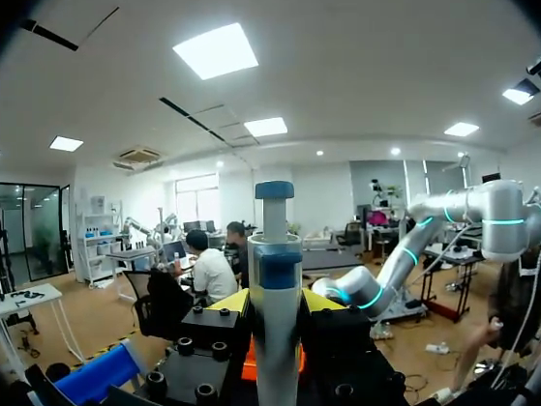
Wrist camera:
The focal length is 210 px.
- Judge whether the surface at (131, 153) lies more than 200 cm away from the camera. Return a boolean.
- True
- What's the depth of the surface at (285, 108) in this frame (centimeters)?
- 259.9 cm.
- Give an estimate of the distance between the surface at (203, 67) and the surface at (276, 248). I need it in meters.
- 1.971 m.
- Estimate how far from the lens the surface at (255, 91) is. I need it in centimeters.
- 212.1 cm.
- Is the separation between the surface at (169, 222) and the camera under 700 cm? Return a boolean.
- True
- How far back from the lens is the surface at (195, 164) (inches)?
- 180.6 in.
